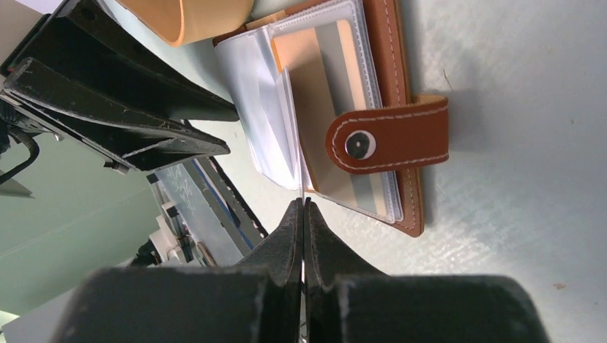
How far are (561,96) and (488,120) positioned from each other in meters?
0.020

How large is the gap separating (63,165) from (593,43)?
1.649 metres

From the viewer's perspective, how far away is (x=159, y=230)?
3.586 ft

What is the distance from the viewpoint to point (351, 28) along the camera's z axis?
11.2 cm

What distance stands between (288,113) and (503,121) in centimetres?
9.7

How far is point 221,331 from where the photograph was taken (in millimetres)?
29

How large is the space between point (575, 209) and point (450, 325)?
3.44 inches

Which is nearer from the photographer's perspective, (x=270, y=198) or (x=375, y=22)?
(x=375, y=22)

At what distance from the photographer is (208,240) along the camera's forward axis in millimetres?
638

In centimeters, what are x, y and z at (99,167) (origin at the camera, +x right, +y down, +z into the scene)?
(-91.8, -1.7, 141.9)

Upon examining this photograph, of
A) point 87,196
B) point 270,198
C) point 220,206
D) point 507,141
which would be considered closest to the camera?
point 507,141

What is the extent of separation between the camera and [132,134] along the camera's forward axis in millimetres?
228

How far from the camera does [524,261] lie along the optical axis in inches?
4.26

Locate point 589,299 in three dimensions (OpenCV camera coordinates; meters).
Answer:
(0.089, 0.040, 0.096)

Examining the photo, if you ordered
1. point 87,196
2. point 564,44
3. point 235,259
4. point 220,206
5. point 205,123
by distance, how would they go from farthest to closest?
point 87,196, point 235,259, point 220,206, point 205,123, point 564,44

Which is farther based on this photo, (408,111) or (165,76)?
(165,76)

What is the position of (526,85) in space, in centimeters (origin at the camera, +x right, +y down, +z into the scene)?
(6.1, -2.4, 8.5)

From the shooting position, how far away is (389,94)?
115 millimetres

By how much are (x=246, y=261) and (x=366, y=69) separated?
7.9 centimetres

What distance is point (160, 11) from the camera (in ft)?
0.634

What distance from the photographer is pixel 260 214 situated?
0.318 meters

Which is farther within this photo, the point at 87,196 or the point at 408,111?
the point at 87,196

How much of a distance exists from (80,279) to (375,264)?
225.8cm
